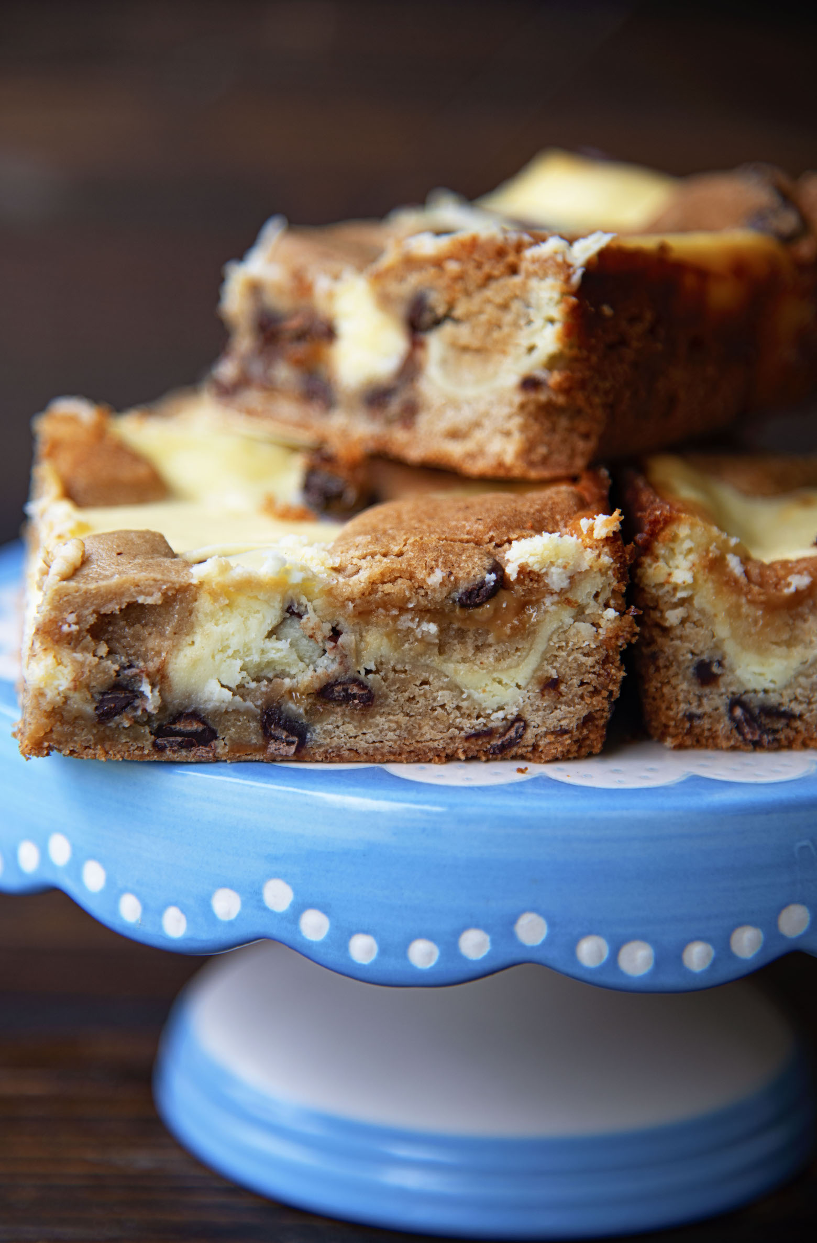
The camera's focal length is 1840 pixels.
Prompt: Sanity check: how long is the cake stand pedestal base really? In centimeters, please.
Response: Measured end to end, the cake stand pedestal base is approximately 9.4 cm.

